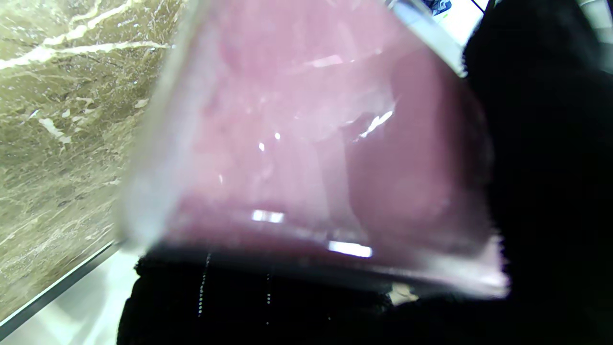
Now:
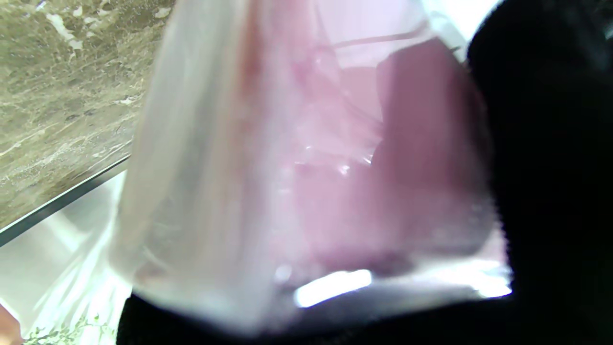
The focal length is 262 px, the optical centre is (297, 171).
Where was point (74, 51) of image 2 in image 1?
[64, 145]
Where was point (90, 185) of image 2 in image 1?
[85, 270]
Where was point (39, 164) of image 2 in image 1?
[32, 253]
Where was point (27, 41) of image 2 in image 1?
[21, 143]
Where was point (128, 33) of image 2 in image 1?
[112, 123]
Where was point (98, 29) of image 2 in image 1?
[84, 124]
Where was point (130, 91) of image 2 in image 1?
[118, 172]
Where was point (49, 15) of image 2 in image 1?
[41, 120]
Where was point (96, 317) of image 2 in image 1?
out of view
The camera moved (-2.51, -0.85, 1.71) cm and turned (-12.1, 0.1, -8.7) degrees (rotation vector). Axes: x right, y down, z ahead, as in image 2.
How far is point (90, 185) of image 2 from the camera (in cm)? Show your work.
Match in image 1: (85, 270)
Lens distortion: small
With the camera's turn undone = (85, 270) rotated by (12.1, -0.1, 8.7) degrees = (85, 180)
Shift in x = 85 - 90 = -5 px, too small to triangulate
Depth by eye ≈ 49.0 cm
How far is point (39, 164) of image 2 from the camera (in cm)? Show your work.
Match in image 1: (32, 253)
Lens distortion: small
With the camera's turn undone = (32, 253) rotated by (12.1, -0.1, 8.7) degrees = (33, 156)
Shift in y = 156 - 164 = -8 px, too small to triangulate
Depth by eye ≈ 29.8 cm
